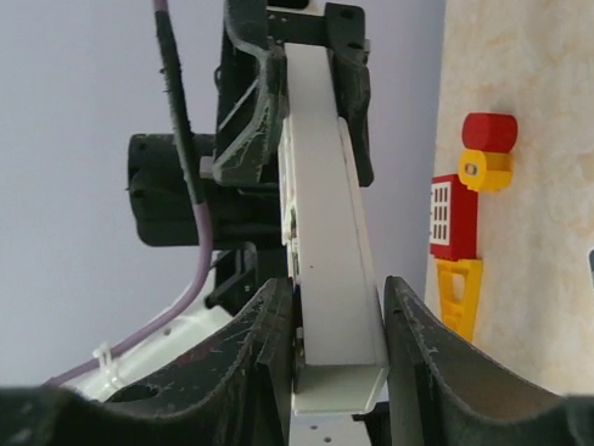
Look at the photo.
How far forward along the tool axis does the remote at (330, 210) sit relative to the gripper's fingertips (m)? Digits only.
0.018
